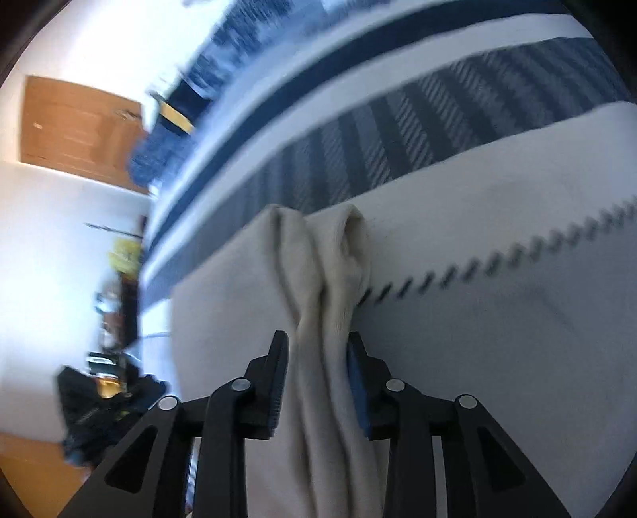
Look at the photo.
From the camera's point of view, which is nearer: the point at (242, 130) or the point at (230, 77)? The point at (242, 130) is nearer the lens.
Where along the depth axis is the point at (282, 197), counting from the camera? That's 22.7 centimeters.
What depth would a depth sensor at the camera report for the point at (248, 92)? About 37.1 centimeters.
